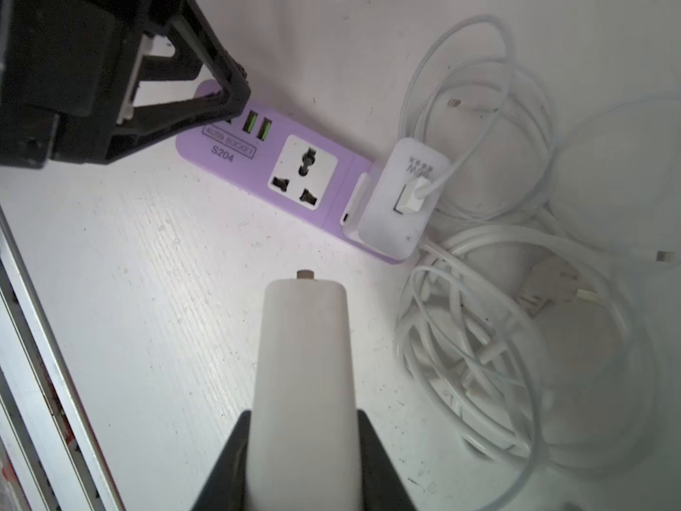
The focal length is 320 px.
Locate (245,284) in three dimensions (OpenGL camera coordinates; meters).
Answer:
(-0.068, -0.020, -0.223)

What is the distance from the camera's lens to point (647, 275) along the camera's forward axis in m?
0.263

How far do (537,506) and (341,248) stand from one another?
0.237m

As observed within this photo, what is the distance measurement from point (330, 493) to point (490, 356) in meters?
0.199

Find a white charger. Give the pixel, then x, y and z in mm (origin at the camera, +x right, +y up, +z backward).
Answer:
(401, 194), at (27, 26, -150)

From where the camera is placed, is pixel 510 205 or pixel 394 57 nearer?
pixel 394 57

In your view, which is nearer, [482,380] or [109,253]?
[109,253]

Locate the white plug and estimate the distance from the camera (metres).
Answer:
(305, 348), 0.081 metres

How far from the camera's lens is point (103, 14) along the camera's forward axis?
7.1cm

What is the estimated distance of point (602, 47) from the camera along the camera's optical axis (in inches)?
9.57

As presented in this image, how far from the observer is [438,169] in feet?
0.499

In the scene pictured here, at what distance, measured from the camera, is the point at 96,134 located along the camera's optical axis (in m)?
0.090

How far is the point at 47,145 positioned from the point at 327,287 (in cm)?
8.4

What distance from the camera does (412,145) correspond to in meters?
0.150

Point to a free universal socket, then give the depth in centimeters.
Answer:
[302, 169], 19.2 centimeters

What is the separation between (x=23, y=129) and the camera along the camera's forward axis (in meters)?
0.070

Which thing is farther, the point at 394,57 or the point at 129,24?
the point at 394,57

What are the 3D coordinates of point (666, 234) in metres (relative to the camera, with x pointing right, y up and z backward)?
(0.234, 0.015, -0.262)

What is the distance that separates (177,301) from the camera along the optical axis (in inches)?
8.56

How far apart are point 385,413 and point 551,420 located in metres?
0.124
